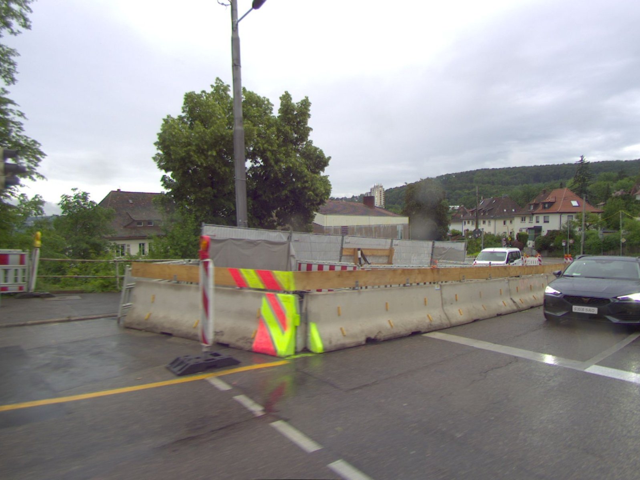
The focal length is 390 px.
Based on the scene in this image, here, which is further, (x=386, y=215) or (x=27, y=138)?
(x=386, y=215)

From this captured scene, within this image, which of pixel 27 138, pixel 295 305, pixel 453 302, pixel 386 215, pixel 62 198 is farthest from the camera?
pixel 386 215

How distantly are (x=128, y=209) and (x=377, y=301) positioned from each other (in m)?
50.5

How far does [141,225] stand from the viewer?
1944 inches

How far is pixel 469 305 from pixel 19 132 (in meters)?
12.1

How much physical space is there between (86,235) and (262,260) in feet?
86.3

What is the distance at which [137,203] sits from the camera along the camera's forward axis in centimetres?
5158

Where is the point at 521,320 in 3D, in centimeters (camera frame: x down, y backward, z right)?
(181, -956, 474)

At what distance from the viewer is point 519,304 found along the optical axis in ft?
36.1

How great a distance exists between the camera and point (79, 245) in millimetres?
31053

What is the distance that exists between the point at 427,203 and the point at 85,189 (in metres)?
57.3

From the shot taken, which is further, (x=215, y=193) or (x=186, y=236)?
(x=215, y=193)

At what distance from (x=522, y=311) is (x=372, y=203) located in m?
40.2

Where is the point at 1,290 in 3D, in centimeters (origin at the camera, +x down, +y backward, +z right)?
(112, -873, -739)

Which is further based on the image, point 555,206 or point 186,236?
point 555,206

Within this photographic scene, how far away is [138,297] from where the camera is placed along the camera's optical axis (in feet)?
22.9

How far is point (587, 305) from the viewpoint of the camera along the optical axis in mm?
8519

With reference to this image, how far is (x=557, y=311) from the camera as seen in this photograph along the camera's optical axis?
909cm

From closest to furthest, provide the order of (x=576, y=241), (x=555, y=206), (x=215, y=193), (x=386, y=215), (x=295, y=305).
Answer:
(x=295, y=305) → (x=215, y=193) → (x=386, y=215) → (x=576, y=241) → (x=555, y=206)

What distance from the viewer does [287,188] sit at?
1509 centimetres

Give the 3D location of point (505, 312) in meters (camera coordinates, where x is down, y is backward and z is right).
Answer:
(1.73, -10.05, 4.60)

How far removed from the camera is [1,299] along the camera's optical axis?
28.3ft

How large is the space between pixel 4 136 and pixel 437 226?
7097 centimetres
